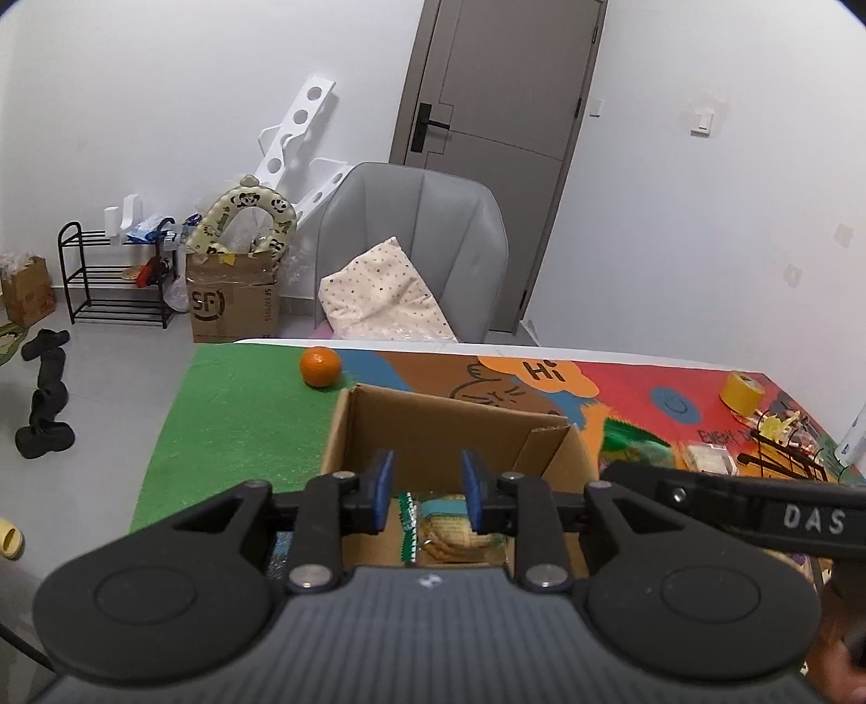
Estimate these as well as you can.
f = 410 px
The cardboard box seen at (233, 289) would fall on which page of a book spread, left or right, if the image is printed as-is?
Left
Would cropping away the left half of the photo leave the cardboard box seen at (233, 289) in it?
No
